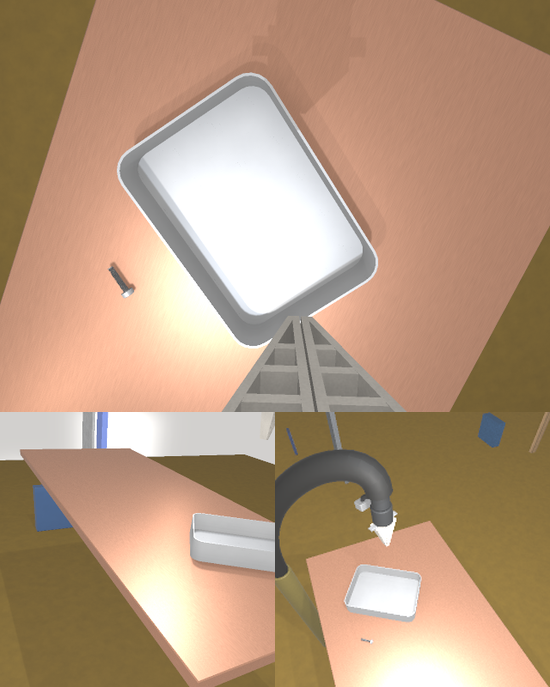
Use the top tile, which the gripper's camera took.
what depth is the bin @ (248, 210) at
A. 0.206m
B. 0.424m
B
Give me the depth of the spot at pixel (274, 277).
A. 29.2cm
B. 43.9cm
B
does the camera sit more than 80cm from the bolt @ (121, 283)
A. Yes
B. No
B
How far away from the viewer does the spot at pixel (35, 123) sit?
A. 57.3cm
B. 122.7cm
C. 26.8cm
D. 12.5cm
B
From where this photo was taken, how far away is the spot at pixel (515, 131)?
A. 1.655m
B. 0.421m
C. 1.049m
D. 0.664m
B
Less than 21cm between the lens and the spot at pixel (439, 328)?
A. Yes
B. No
B
